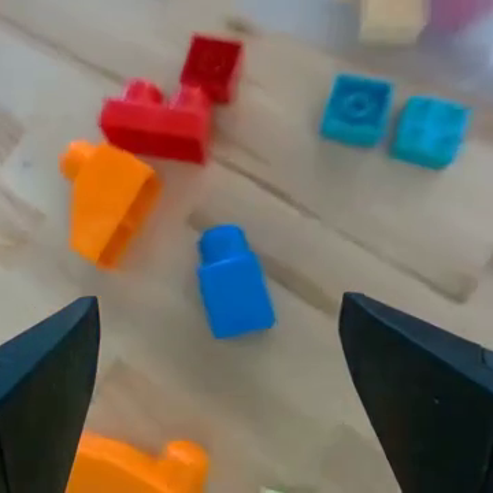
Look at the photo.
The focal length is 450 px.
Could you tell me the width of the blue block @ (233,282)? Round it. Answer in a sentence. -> The breadth of the blue block @ (233,282) is about 3 cm.
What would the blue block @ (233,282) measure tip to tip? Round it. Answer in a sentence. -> Tip to tip, the blue block @ (233,282) measures about 6 cm.
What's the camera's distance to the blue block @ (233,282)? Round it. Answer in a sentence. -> Along the camera's viewing axis, the blue block @ (233,282) is 23 cm out.
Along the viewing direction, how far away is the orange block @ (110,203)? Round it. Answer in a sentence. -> The orange block @ (110,203) lies at roughly 25 cm from the camera.
